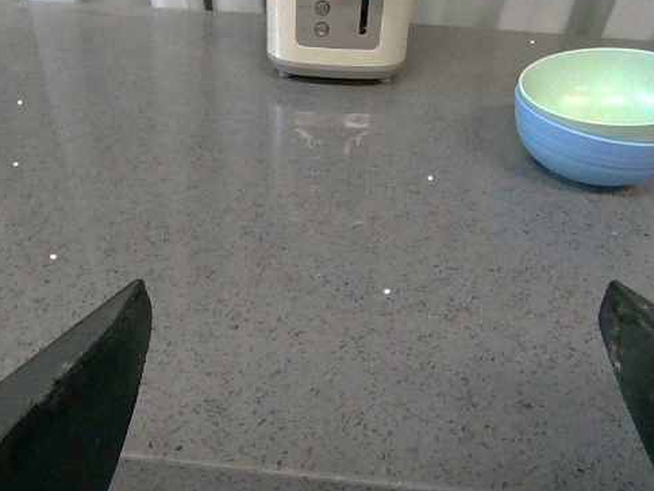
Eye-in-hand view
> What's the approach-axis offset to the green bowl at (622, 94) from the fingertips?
Approximately 0.358 m.
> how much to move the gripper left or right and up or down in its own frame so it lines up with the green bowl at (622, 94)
Right by 0.250 m, down by 0.091 m.
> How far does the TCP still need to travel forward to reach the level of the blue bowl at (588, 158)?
Approximately 0.266 m.
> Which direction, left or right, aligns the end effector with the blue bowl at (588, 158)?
Right.
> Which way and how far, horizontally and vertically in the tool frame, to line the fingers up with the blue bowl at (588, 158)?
Right by 0.184 m, down by 0.106 m.
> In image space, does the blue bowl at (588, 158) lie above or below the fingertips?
Above.
